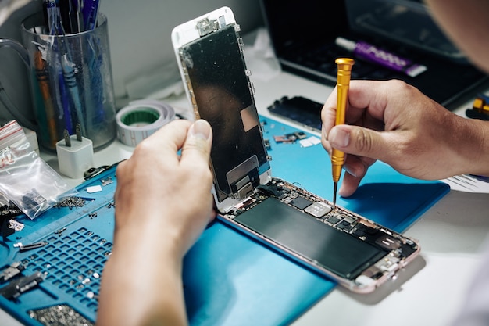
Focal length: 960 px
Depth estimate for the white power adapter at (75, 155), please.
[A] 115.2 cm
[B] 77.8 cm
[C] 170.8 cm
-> B
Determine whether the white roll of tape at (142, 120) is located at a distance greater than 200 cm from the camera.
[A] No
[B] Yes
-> A
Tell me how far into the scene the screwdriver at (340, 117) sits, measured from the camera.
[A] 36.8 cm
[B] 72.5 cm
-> B
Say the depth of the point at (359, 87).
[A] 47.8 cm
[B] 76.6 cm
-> B
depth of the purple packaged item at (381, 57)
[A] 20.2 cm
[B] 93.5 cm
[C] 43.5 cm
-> B
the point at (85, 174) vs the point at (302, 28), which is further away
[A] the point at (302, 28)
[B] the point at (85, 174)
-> A
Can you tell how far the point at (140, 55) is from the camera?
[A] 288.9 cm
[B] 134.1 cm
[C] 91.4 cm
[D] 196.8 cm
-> C
